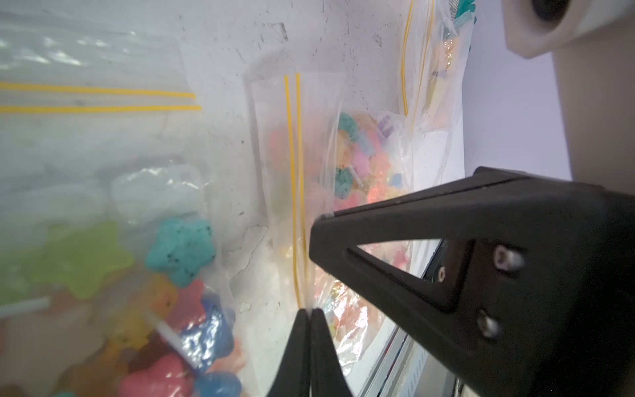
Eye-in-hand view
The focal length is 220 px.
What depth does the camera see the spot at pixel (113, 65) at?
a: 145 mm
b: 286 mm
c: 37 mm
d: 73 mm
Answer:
d
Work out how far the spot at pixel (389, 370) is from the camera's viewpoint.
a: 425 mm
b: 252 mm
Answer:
b
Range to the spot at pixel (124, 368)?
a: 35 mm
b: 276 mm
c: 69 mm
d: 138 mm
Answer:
c
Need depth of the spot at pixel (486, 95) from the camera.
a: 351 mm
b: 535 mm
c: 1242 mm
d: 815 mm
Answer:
b
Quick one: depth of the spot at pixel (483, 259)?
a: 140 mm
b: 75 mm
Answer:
b
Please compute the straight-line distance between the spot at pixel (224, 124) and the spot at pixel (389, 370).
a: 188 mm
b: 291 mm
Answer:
b
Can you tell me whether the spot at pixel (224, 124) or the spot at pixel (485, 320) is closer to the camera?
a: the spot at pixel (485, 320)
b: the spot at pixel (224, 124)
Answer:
a
